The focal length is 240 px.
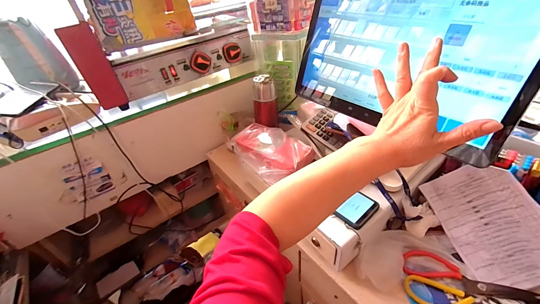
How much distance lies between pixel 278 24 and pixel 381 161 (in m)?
0.419

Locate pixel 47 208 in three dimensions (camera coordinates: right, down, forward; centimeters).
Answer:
(-57.6, 14.8, 62.6)

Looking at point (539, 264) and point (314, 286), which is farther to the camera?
point (314, 286)

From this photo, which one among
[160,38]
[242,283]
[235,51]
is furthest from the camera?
[235,51]

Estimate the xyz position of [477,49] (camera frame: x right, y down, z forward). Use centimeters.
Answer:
(27.1, -13.4, 31.6)

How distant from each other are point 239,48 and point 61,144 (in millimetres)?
525

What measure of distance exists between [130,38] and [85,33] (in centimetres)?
8.6

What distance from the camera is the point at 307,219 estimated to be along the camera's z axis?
31.9 centimetres

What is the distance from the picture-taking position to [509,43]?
0.960ft

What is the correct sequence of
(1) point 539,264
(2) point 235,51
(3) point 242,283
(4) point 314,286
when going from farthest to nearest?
(2) point 235,51 → (4) point 314,286 → (1) point 539,264 → (3) point 242,283

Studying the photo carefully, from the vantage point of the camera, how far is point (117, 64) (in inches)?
23.39

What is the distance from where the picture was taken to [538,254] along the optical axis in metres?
0.383

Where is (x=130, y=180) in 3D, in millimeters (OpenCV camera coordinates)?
(-411, 84, 710)

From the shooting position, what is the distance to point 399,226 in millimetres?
510

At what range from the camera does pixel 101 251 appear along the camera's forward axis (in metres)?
0.809

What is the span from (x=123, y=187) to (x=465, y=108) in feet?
2.653

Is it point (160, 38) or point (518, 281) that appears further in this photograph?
point (160, 38)

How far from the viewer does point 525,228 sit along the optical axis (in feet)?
1.289

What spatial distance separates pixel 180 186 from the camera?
3.000 feet

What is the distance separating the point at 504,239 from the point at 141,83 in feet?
2.774

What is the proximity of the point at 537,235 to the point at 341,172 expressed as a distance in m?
0.355

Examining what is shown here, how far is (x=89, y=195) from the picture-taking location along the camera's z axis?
2.161 ft

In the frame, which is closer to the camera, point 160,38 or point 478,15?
point 478,15
